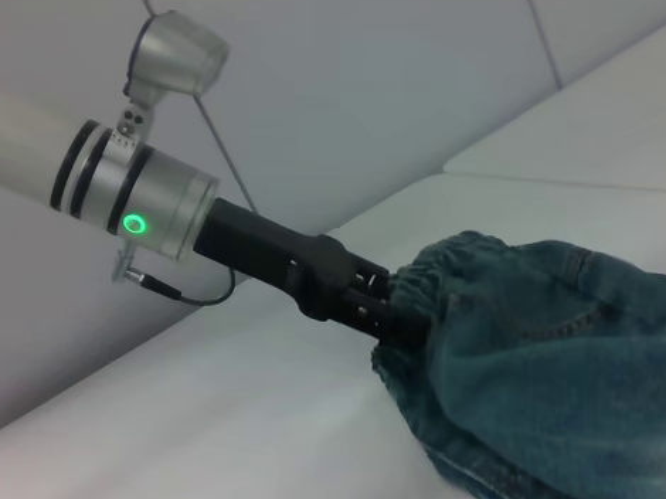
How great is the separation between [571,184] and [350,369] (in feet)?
0.865

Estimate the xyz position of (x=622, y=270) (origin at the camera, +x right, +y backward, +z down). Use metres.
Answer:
(0.164, -0.486, 0.012)

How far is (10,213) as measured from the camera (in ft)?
2.536

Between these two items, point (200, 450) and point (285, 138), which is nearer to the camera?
point (200, 450)

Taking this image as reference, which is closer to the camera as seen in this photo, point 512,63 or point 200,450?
point 200,450

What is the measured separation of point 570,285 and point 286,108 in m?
0.435

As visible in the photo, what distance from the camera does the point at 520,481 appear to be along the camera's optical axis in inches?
15.77

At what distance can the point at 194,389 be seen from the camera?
0.680 metres

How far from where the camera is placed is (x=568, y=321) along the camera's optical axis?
1.584ft

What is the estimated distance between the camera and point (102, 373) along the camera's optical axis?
81.3 centimetres

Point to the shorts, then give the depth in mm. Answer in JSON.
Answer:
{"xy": [595, 437], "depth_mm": 391}

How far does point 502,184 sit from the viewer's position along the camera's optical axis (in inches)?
31.12

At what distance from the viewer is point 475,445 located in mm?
437

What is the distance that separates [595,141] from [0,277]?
0.552 metres

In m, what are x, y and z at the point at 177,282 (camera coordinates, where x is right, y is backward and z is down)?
(-0.154, -0.857, 0.033)

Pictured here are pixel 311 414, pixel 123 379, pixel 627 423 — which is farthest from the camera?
pixel 123 379

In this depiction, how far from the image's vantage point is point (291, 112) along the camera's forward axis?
862 mm

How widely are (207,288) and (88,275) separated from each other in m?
0.117
